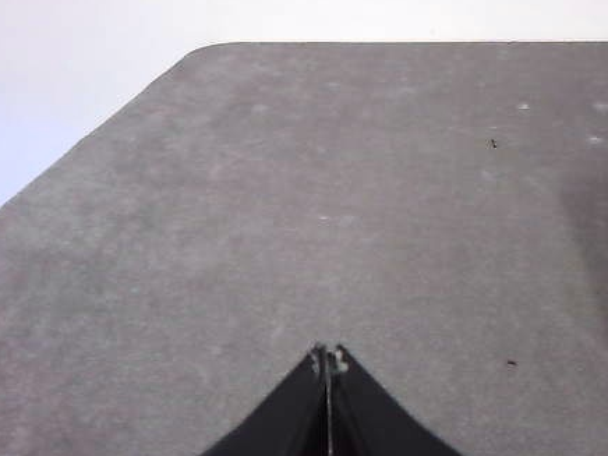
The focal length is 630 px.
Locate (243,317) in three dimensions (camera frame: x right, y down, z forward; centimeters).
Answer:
(-3.2, 4.7, 33.6)

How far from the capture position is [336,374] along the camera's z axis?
115mm

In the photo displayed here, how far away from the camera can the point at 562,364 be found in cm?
29.0

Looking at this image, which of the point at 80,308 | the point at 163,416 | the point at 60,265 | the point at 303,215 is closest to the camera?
the point at 163,416

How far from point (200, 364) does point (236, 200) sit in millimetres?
164

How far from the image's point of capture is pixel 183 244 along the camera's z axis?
401 millimetres

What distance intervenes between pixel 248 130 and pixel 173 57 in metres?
0.276

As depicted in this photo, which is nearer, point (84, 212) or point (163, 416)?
point (163, 416)

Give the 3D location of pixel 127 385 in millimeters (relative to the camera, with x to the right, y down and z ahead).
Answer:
(-83, 74, 300)

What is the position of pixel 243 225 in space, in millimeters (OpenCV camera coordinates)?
(-40, -2, 417)

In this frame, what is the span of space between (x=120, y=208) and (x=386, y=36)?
0.420 m

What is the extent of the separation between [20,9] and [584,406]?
77.0 cm

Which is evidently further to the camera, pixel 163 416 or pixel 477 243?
pixel 477 243

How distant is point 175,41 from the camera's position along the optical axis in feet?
2.526

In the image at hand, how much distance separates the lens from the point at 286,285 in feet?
1.174

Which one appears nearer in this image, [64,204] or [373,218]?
[373,218]

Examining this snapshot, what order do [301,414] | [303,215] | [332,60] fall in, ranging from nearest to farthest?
[301,414], [303,215], [332,60]

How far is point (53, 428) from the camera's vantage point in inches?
11.04

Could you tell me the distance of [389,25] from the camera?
28.59 inches

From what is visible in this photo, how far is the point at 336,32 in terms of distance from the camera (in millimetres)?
739

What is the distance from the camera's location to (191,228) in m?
0.418

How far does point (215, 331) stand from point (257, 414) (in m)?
0.234

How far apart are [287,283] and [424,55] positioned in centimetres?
44.0
